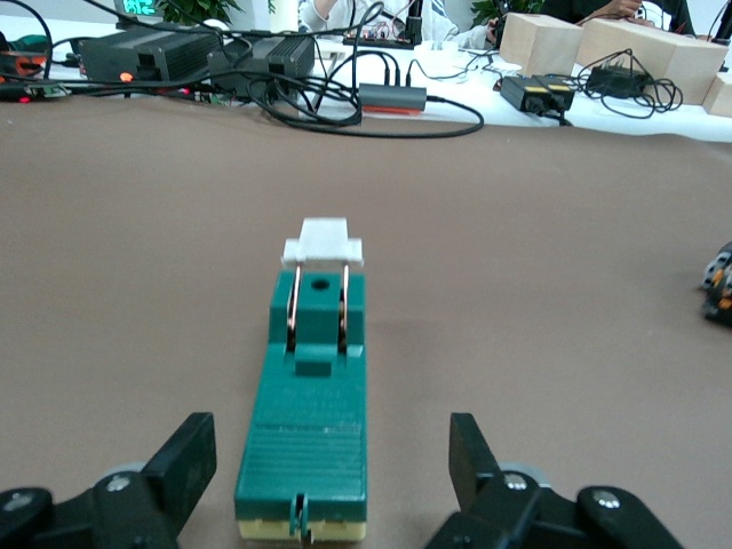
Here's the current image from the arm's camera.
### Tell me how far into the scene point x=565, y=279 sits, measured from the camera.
11.8 inches.

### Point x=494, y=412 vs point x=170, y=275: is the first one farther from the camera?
No.

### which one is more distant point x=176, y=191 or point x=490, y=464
Point x=176, y=191.

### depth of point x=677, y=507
6.9 inches.

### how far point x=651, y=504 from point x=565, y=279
6.1 inches.

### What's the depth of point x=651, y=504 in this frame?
6.9 inches.

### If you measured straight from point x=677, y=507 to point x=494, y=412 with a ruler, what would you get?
3.0 inches.

